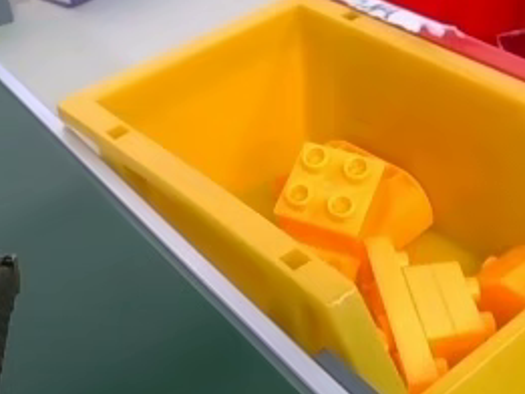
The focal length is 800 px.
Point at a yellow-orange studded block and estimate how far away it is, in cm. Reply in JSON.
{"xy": [324, 202], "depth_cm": 27.8}
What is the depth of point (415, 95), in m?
0.293
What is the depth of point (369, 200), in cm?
27.3
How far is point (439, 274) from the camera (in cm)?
25.6
